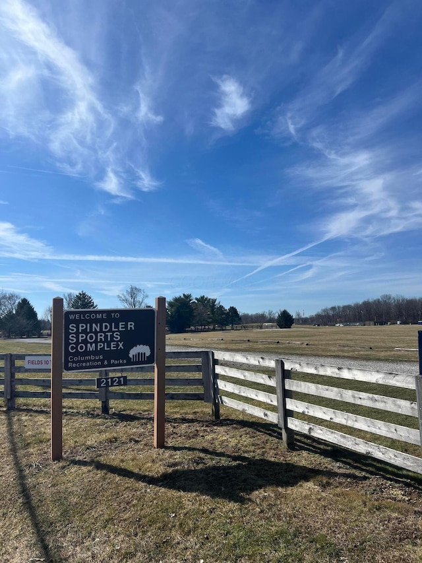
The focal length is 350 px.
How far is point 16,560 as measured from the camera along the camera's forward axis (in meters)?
3.05

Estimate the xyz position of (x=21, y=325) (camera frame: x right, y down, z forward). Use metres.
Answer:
(-36.36, 8.35, 68.00)

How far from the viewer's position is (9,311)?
71.5m

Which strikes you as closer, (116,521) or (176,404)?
(116,521)

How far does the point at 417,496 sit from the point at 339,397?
1.29 m

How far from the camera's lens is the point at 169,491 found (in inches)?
165

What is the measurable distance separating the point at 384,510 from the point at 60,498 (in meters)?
3.56

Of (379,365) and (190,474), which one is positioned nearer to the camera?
(190,474)

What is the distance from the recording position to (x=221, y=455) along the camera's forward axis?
5332mm

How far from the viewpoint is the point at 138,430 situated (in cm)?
668

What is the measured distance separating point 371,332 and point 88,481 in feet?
174

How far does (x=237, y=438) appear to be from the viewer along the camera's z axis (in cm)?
607

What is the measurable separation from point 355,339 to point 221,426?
3082cm

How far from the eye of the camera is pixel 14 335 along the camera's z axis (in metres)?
69.4

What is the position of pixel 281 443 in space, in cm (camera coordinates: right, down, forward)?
(114, 264, 577)

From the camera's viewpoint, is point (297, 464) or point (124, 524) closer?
point (124, 524)

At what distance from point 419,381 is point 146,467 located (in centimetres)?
363

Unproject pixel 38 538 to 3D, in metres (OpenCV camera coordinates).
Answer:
(-1.63, 2.43, 3.36)

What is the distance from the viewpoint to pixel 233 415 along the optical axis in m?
7.58

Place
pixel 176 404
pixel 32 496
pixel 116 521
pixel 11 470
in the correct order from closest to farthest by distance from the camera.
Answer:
pixel 116 521, pixel 32 496, pixel 11 470, pixel 176 404

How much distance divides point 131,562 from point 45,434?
14.6ft

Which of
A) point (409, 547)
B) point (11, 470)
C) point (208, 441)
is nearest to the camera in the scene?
point (409, 547)

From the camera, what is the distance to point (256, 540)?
3.18m
